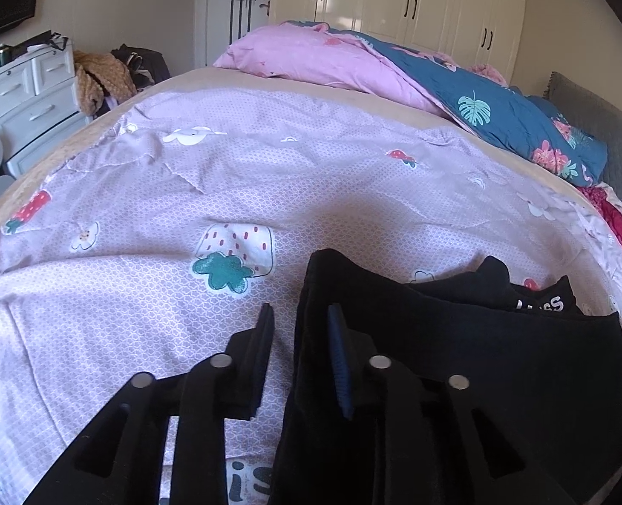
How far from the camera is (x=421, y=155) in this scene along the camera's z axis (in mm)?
369

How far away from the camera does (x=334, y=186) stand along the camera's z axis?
258mm

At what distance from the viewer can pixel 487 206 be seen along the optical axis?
30.2 centimetres

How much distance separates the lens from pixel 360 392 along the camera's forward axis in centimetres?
6.8

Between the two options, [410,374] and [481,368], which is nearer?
[410,374]

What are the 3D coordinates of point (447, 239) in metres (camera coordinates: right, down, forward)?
(0.133, -0.012, 0.231)

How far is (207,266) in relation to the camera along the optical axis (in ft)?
0.497

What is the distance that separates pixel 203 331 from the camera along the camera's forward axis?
13.9cm

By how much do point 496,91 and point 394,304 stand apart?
0.913 m

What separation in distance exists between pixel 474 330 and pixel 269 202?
19.6 centimetres

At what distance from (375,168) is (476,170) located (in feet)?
0.765

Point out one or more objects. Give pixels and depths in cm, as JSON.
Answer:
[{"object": "lilac sheet", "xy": [257, 182], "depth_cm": 24.6}, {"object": "black garment", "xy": [449, 361], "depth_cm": 14.1}]

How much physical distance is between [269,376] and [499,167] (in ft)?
1.704

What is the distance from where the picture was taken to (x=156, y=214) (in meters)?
0.199

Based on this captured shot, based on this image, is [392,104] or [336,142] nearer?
[336,142]

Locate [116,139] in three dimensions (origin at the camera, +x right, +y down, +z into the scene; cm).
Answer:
(-30.8, -18.1, 30.4)

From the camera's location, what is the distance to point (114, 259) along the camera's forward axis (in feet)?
0.465

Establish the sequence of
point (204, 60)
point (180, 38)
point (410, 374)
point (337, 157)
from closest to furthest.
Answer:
point (410, 374) → point (337, 157) → point (180, 38) → point (204, 60)
